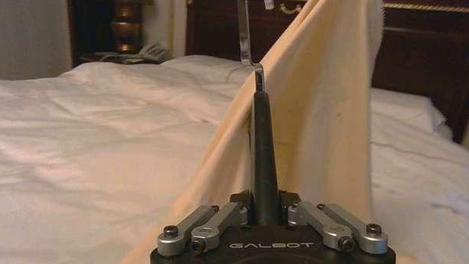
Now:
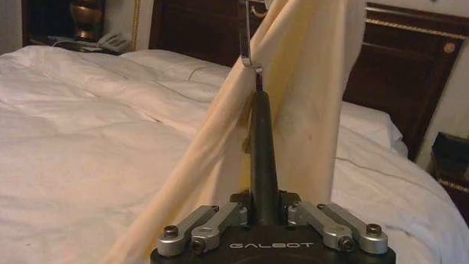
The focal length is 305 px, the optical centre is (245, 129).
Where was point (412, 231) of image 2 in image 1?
[458, 208]
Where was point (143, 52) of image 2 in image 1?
[180, 58]
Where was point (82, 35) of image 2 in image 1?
[124, 48]
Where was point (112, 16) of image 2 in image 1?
[148, 28]
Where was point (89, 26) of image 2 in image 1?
[129, 39]
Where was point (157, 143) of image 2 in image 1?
[208, 141]
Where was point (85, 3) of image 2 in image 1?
[124, 18]
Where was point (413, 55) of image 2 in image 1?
[451, 37]
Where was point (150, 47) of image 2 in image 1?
[186, 53]
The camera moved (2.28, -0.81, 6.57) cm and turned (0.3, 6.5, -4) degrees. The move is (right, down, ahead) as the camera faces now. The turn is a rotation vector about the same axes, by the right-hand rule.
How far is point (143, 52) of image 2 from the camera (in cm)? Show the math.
Match in image 1: (180, 58)
Lens distortion: small
With the camera's turn undone = (180, 58) rotated by (-0.3, -6.5, 4) degrees = (148, 52)
Shift in x = 148 - 143 = 5 px, too small to triangulate
Depth ~ 193.8 cm
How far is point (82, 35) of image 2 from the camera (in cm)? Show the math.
Match in image 1: (124, 48)
Lens distortion: small
With the camera's turn undone = (124, 48) rotated by (-0.3, -6.5, 4) degrees = (88, 36)
Shift in x = 88 - 82 = 6 px, too small to triangulate
Depth ~ 232.5 cm
